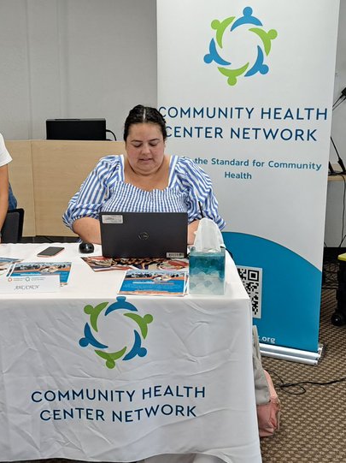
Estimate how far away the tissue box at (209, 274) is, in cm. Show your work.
Endpoints: (206, 251), (206, 295)
Actual span ≈ 13.1 cm
Span in pixels = 295 − 251 = 44 px
Focal length ≈ 680 px
Distance from the camera = focal length × actual span / span in pixels = 680 × 13.1 / 44 = 202.5 cm
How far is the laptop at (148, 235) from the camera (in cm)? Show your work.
Endpoints: (100, 235), (188, 235)
Actual span ≈ 30.3 cm
Span in pixels = 188 − 100 = 88 px
Distance from the camera = focal length × actual span / span in pixels = 680 × 30.3 / 88 = 234.1 cm
